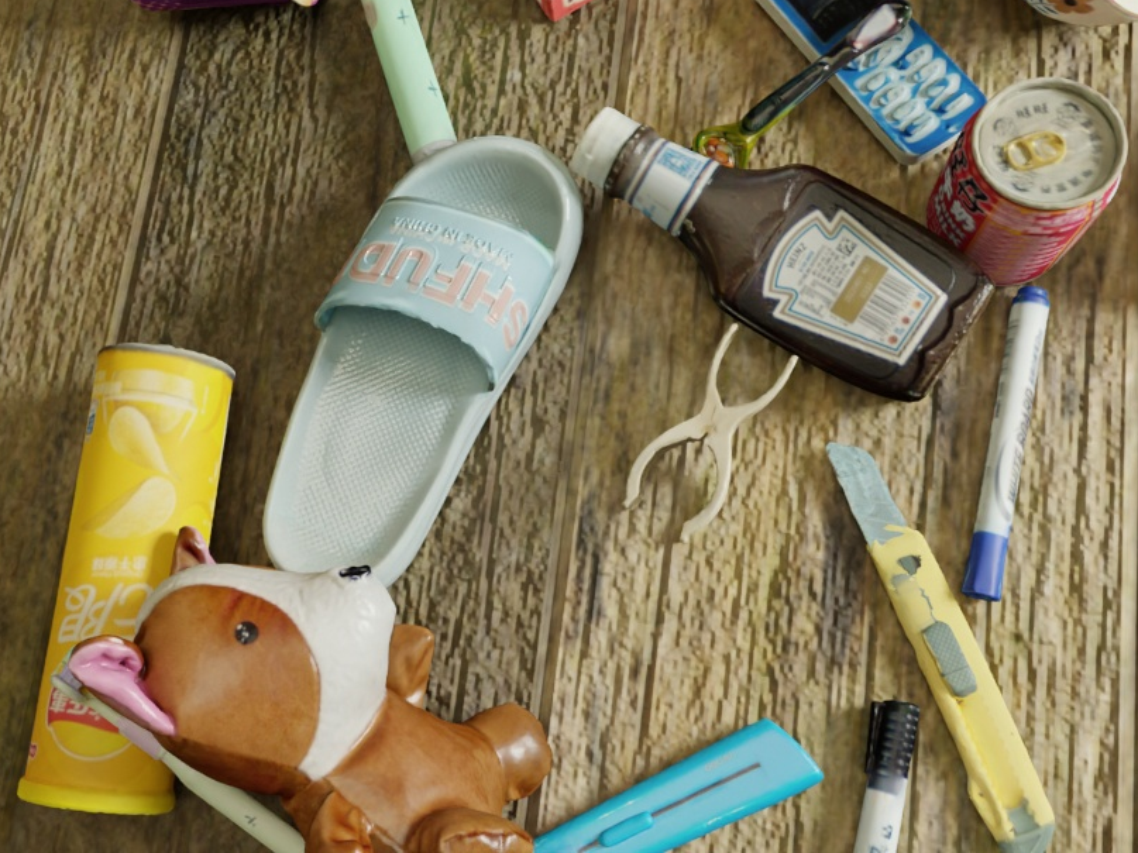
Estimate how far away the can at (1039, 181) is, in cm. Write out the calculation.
Edge pixels: (1100, 93), (961, 252)
Actual size parallel to the image plane ≈ 9.4 cm
Apparent size = √((1100 − 961)² + (252 − 93)²) = 211 px
Focal length ≈ 1290 px
Distance from the camera = focal length × actual size / apparent size = 1290 × 9.4 / 211 = 57.5 cm
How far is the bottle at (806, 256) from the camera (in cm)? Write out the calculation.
Edge pixels: (585, 133), (956, 347)
Actual size parallel to the image plane ≈ 20.1 cm
Apparent size = √((956 − 585)² + (347 − 133)²) = 428 px
Distance from the camera = focal length × actual size / apparent size = 1290 × 20.1 / 428 = 60.6 cm
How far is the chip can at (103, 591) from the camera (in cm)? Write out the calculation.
Edge pixels: (162, 345), (97, 814)
Actual size parallel to the image plane ≈ 22.7 cm
Apparent size = √((162 − 97)² + (814 − 345)²) = 473 px
Distance from the camera = focal length × actual size / apparent size = 1290 × 22.7 / 473 = 61.9 cm
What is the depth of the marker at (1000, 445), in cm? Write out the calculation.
Edge pixels: (1034, 286), (980, 598)
Actual size parallel to the image plane ≈ 14.3 cm
Apparent size = √((1034 − 980)² + (598 − 286)²) = 317 px
Distance from the camera = focal length × actual size / apparent size = 1290 × 14.3 / 317 = 58.2 cm
